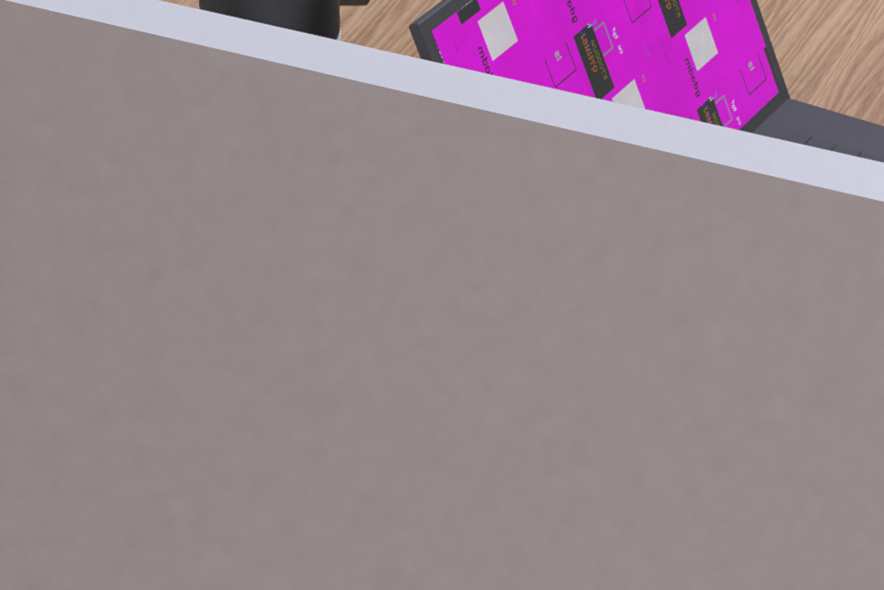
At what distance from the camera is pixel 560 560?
89.6cm

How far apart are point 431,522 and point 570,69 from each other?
0.874 metres

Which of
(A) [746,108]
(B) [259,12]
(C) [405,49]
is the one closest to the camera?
(B) [259,12]

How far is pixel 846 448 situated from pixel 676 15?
1.054 metres

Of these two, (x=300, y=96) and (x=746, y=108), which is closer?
(x=300, y=96)

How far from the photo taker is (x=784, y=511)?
0.846 metres

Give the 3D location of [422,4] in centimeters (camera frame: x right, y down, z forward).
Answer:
(-1.5, -22.1, 209.7)

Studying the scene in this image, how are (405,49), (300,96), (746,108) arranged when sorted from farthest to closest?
(405,49) > (746,108) > (300,96)

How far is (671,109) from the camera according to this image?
1.839 metres

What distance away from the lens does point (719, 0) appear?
189.2 centimetres

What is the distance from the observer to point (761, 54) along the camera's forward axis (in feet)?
6.327

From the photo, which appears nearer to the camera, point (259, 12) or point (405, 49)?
point (259, 12)

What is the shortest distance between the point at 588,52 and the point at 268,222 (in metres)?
0.918

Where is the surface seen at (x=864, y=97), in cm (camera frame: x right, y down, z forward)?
(30.2, -14.1, 197.8)

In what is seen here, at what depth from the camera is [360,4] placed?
179.6 centimetres

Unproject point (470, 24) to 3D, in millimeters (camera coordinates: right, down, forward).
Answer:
(17, -164, 1678)

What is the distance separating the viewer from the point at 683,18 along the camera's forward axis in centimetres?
185.7

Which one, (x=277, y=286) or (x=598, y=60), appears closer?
(x=277, y=286)

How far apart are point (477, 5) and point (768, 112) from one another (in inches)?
12.78

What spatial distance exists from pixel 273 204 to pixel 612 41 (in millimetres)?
946

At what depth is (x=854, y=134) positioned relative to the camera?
6.270ft

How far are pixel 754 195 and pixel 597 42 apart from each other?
99.8 cm

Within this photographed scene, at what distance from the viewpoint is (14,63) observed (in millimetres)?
886
